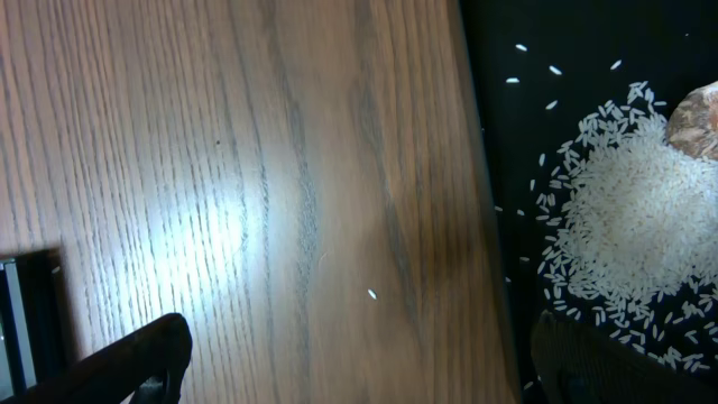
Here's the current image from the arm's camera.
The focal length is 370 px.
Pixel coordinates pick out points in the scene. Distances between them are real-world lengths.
[request] How far do you reckon the spot at pixel (82,244) is from the spot at pixel (52,79)?
[reply] 0.094 meters
[request] Where along the depth axis is the spot at pixel (634,64), counting from the camera?
[reply] 0.192 meters
[request] What's the depth of the spot at pixel (553,45) in this frame?
[reply] 0.192 meters
[request] How far off is the spot at pixel (82,244) from whoever took this picture?
[reply] 0.206 meters
[request] From the camera, how far is the spot at pixel (103,315)?
[reply] 0.208 meters
[request] So how far away from us is the spot at pixel (52,79) in this picture?
[reply] 0.202 meters
[request] The spot at pixel (213,228) is how far from the camera?
[reply] 0.204 meters
[request] Please determine how far apart the spot at pixel (213,228) and the spot at pixel (103,315) are.
[reply] 0.083 meters
